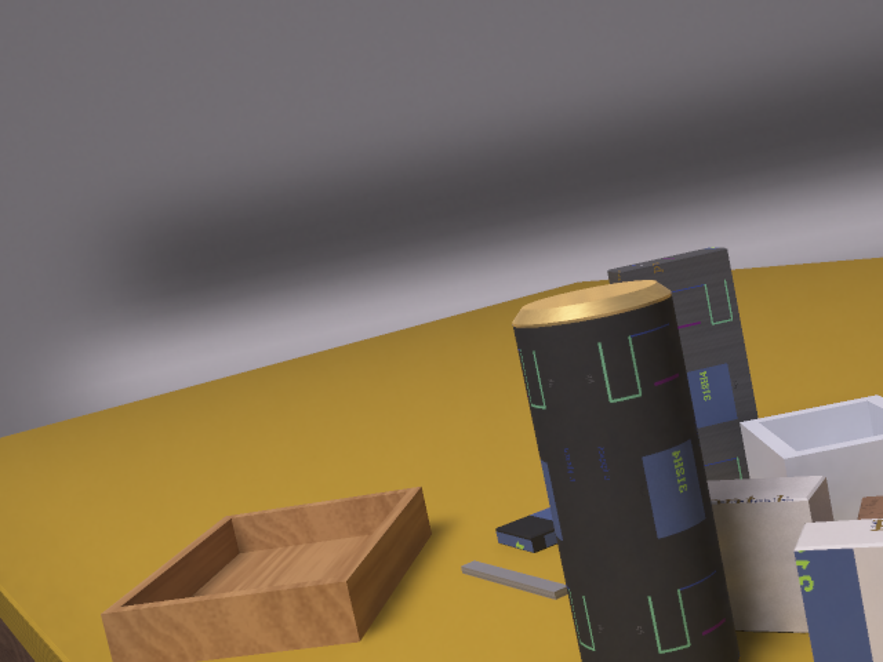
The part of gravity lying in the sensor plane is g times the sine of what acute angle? 84°
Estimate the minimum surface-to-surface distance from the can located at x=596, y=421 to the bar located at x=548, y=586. 6.9 cm
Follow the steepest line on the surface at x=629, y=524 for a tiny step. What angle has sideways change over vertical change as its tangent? 0°
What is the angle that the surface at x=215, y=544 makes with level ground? 90°
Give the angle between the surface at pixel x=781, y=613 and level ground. 90°
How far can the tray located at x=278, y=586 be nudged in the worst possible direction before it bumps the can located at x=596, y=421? 11.7 cm
